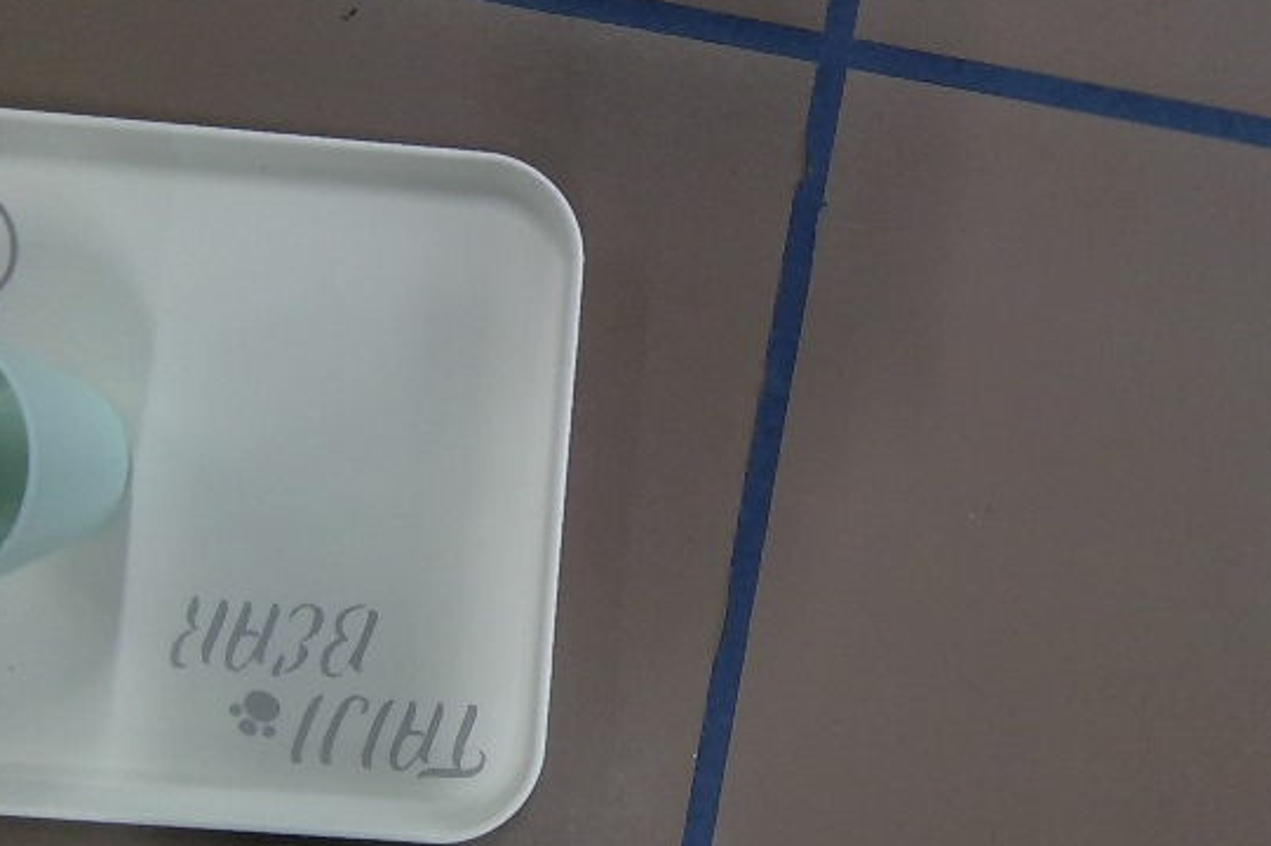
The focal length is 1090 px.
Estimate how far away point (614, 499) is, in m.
0.362
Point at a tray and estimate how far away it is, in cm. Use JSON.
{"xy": [301, 638], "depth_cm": 35.6}
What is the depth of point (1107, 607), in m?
0.372
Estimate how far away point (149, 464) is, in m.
0.353
